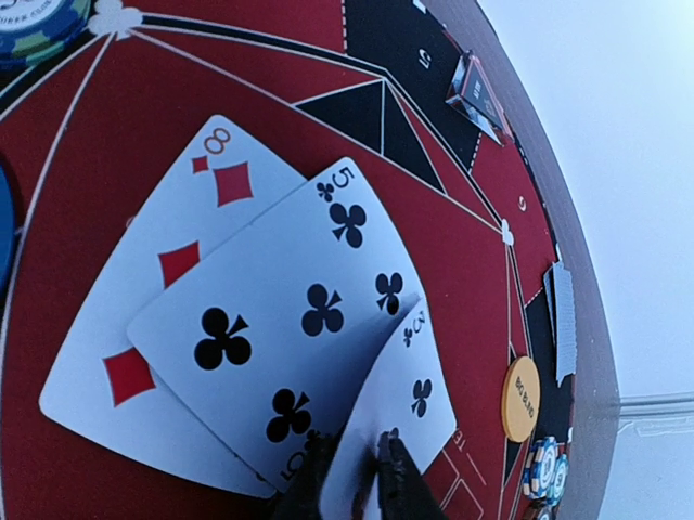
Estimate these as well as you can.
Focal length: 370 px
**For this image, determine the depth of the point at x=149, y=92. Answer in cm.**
7.8 centimetres

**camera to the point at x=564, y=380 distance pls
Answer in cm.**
23.9 centimetres

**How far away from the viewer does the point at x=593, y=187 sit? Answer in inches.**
14.4 inches

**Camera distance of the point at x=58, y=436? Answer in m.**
0.052 metres

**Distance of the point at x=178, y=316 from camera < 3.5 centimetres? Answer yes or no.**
no

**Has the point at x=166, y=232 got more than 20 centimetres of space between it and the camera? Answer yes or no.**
no

